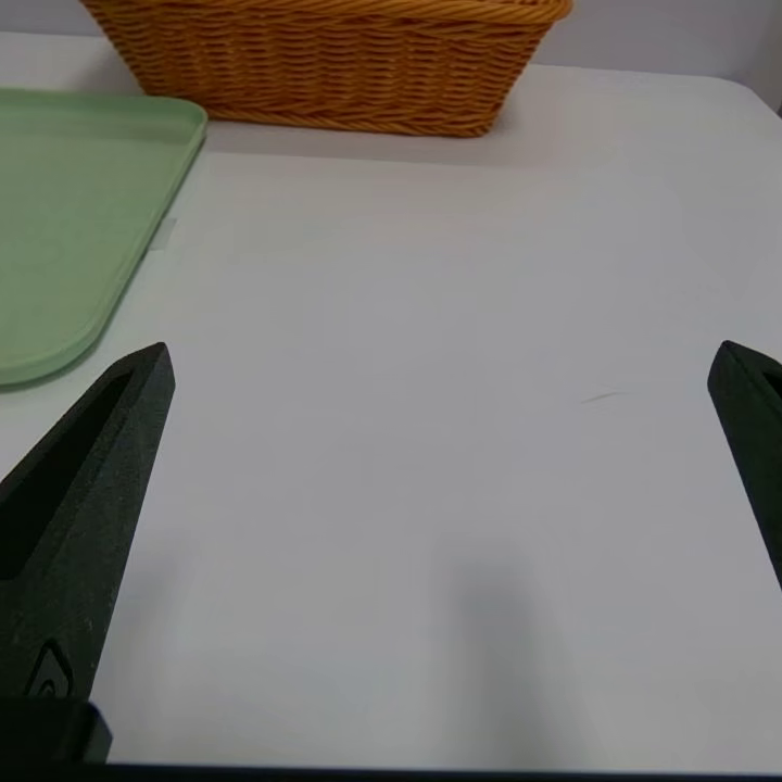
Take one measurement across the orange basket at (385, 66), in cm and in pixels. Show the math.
Actual size ~ 24.0 cm
Edge pixels: (129, 68), (522, 68)
Apparent size = 522 - 129 = 393 px
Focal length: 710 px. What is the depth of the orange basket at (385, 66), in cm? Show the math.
Distance = focal length * actual size / apparent size = 710 * 24.0 / 393 = 43.4 cm
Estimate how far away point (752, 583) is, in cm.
21.6
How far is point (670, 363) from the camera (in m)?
0.295
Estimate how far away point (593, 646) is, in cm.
19.9
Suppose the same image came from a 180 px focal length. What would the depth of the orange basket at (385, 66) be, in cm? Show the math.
Distance = focal length * actual size / apparent size = 180 * 24.0 / 393 = 11.0 cm
